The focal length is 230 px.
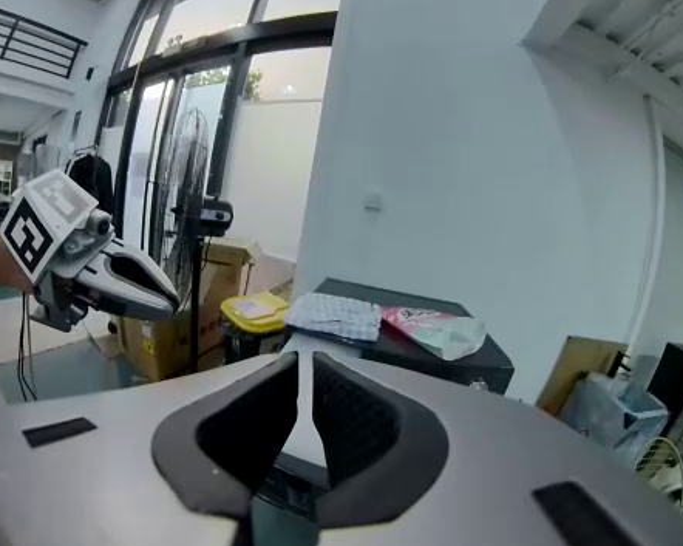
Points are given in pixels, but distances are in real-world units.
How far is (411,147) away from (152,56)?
3.220m

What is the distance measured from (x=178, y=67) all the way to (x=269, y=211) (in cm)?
204.8

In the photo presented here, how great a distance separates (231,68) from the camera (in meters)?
1.466

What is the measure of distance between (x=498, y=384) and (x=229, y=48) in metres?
2.853

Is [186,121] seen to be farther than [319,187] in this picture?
Yes

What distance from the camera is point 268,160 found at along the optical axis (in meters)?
1.652

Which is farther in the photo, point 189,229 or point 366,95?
point 366,95

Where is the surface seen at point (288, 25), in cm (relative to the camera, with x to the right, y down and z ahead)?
(-36.5, -202.2, 126.4)

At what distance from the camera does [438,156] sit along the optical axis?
1.126m

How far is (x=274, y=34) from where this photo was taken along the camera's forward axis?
129.9cm

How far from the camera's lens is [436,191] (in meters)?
1.164

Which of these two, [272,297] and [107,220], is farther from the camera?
[272,297]

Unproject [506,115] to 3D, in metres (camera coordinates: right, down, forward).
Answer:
(0.943, -0.822, 1.003)

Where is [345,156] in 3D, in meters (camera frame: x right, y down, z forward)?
(0.034, -0.643, 1.209)

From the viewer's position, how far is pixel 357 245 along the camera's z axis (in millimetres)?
1299

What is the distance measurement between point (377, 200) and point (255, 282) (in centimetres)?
122.6

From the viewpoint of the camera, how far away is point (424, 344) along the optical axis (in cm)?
56.6

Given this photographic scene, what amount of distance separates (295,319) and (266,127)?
67.27 inches

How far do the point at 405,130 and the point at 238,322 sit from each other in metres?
1.347

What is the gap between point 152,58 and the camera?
4.930 ft

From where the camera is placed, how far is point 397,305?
2.809 ft

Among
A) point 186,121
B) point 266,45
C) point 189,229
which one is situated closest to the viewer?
point 189,229

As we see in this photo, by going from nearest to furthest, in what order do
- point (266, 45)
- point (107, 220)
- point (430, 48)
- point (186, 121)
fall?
1. point (107, 220)
2. point (430, 48)
3. point (266, 45)
4. point (186, 121)
